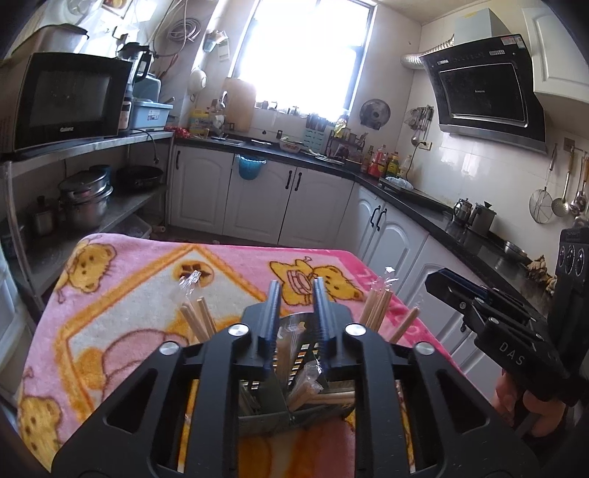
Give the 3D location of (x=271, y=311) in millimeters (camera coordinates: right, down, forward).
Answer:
(-9, 32, 90)

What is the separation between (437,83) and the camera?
3.501ft

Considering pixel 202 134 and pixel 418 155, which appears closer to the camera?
pixel 202 134

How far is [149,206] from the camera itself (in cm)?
134.3

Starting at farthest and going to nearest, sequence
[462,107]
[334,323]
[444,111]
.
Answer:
[444,111], [462,107], [334,323]

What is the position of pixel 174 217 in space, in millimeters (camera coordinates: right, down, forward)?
(-862, -127, 1477)

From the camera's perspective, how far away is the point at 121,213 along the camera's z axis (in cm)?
82.8

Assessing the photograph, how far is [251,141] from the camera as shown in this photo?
171.0cm

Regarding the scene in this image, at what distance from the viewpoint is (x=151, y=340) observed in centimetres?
27.1

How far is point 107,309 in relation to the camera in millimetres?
278

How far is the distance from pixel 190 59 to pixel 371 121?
5.381 ft

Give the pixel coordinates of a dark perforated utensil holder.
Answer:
[307, 355]

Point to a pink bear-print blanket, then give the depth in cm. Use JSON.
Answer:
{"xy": [129, 290], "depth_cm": 33.7}

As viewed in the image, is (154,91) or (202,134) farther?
(202,134)

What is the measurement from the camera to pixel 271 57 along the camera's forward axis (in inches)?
63.06

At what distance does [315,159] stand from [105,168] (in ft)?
4.428

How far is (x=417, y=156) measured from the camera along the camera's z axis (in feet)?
5.350

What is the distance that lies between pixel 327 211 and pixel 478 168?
43.09 inches

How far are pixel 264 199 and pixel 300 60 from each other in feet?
4.595
